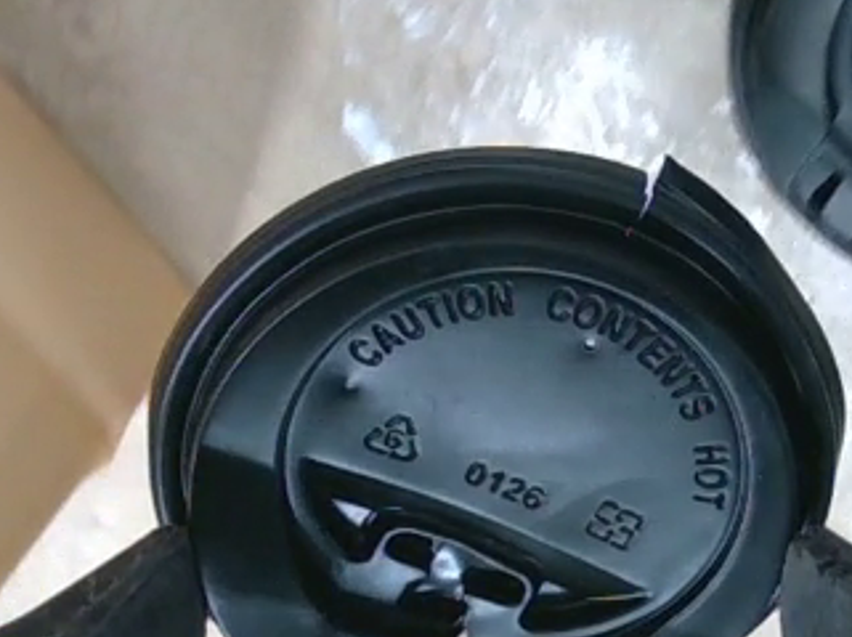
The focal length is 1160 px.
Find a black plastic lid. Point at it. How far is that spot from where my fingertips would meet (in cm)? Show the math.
Where the fingertips would meet: at (494, 548), depth ≈ 15.0 cm
Black plastic lid: at (497, 410), depth ≈ 13.1 cm
Ahead = object depth − fingertip depth = 13.1 − 15.0 = -1.9 cm
Right of the fingertips ≈ 0.1 cm
Down from the fingertips ≈ -1.8 cm
Total distance = √(ahead² + right² + down²) = √((-1.9)² + 0.1² + (-1.8)²) = 2.6 cm
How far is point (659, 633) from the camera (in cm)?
14.5
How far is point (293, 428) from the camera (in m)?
0.135
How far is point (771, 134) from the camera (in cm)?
21.1
